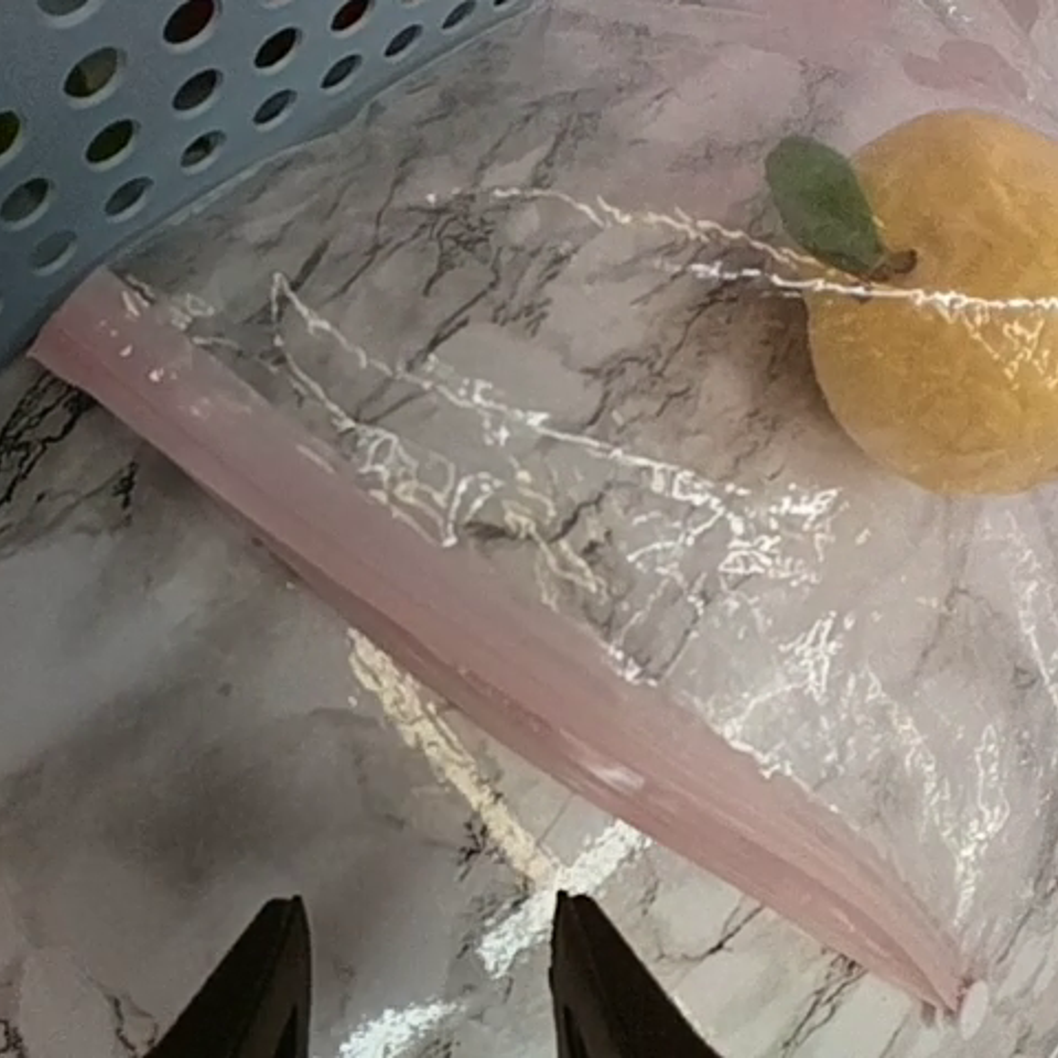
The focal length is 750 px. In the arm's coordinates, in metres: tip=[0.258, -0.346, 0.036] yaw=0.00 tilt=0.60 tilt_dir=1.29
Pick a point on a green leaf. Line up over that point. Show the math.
Green leaf: at (838, 236)
Going straight down, the gripper lands at: (402, 877)
Offset right in the image ≈ 0.076 m
Offset up in the image ≈ 0.109 m
Image right, in the arm's axes = (cos(yaw), sin(yaw)) = (cos(0.00), sin(0.00)) = (1.000, 0.000)
Image up, in the arm's axes = (-sin(yaw), cos(yaw)) = (0.000, 1.000)
Move = offset right × image right + offset up × image up = 0.076 × (1.000, 0.000) + 0.109 × (0.000, 1.000) = (0.076, 0.109) m
Target = tip + move = (0.258, -0.346) + (0.076, 0.109) = (0.334, -0.237) m
Length of the move = √(0.076² + 0.109²) = 0.133 m
Lined up before the move (within 0.02 m)? 0.133 ≥ 0.02, so no
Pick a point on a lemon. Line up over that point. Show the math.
Lemon: at (979, 391)
Going straight down, the gripper lands at: (402, 877)
Offset right in the image ≈ 0.090 m
Offset up in the image ≈ 0.077 m
Image right, in the arm's axes = (cos(yaw), sin(yaw)) = (cos(0.00), sin(0.00)) = (1.000, 0.000)
Image up, in the arm's axes = (-sin(yaw), cos(yaw)) = (0.000, 1.000)
Move = offset right × image right + offset up × image up = 0.090 × (1.000, 0.000) + 0.077 × (0.000, 1.000) = (0.090, 0.077) m
Target = tip + move = (0.258, -0.346) + (0.090, 0.077) = (0.348, -0.269) m
Length of the move = √(0.090² + 0.077²) = 0.118 m
Lined up before the move (within 0.02 m)? 0.118 ≥ 0.02, so no
